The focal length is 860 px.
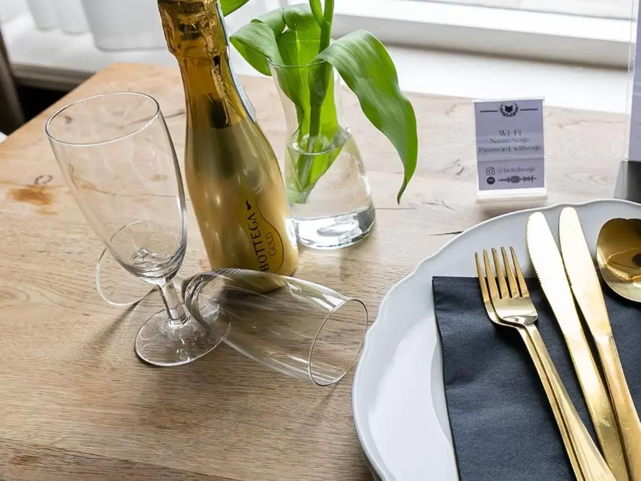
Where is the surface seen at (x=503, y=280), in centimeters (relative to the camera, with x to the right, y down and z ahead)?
(14, 3, 67)

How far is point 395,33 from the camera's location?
4.75 ft

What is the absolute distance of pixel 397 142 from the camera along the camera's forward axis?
2.09 feet

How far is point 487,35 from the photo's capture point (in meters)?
1.38

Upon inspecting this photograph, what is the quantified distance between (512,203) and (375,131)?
20 cm

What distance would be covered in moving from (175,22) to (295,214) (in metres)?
0.23

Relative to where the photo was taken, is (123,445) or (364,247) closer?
(123,445)

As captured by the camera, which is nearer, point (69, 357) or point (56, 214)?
point (69, 357)

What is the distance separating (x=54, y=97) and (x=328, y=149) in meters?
1.11

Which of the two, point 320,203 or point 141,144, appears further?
point 320,203

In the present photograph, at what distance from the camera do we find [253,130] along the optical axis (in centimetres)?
67

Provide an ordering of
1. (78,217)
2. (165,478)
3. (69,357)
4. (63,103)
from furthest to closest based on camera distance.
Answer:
(63,103) > (78,217) > (69,357) > (165,478)

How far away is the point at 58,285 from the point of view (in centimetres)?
80

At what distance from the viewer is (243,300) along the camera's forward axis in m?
0.65

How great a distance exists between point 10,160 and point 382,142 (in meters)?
0.42

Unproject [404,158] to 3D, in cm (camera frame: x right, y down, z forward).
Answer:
(6, -6, 65)

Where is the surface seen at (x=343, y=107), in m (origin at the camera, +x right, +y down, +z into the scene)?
(0.02, -0.13, 0.82)

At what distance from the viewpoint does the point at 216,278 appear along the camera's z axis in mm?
665

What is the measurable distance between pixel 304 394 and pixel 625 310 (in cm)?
25

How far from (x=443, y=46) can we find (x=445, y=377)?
0.93 m

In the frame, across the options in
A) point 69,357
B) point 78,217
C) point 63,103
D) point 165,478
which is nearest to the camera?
point 165,478

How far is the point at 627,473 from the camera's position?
0.52 meters

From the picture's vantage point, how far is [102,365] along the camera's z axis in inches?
28.0
